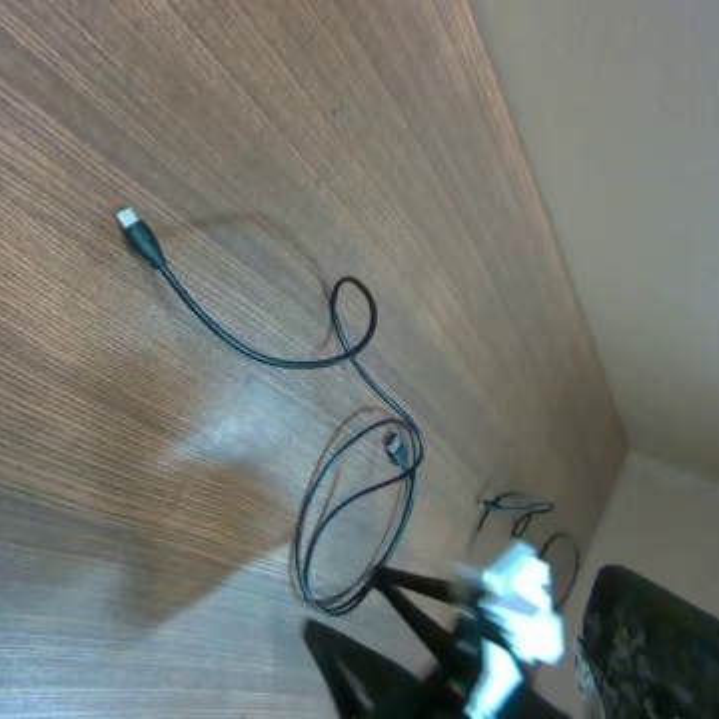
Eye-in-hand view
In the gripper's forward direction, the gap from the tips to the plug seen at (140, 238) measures 0.203 m.
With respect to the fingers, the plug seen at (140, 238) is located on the left.
